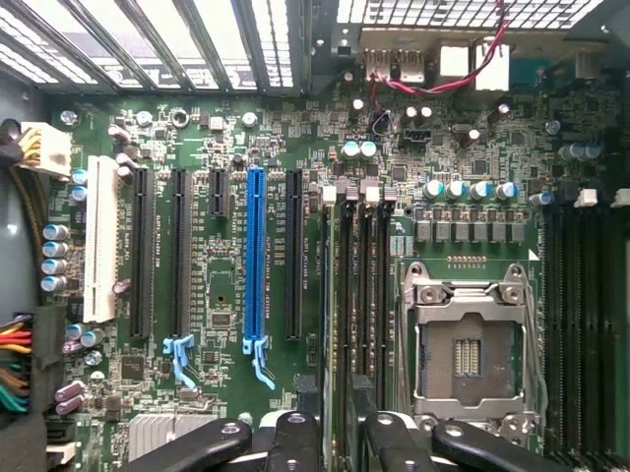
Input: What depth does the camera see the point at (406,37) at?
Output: 0.189m.
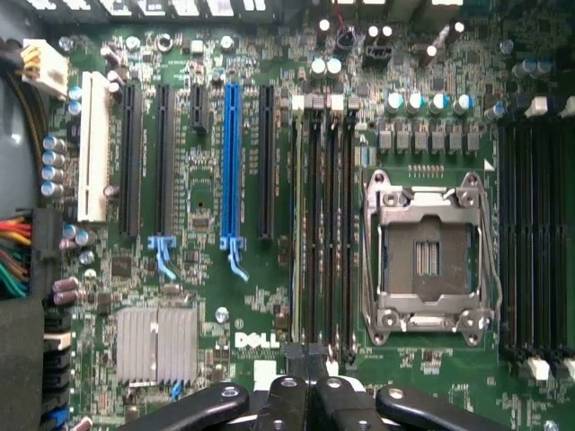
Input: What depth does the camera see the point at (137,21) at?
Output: 0.218m.
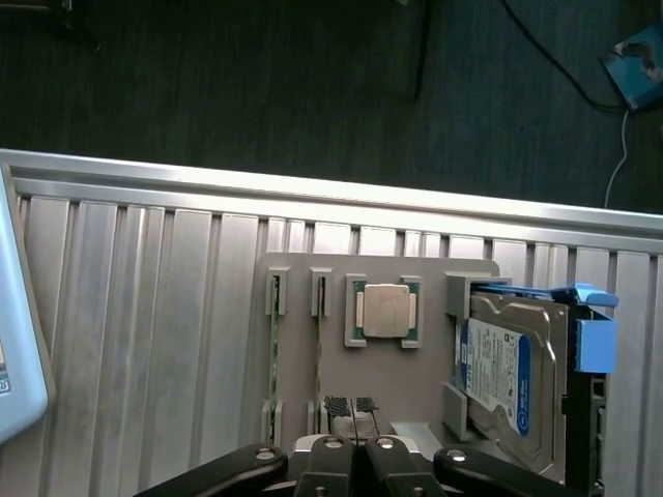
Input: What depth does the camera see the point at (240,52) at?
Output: 1.180m.
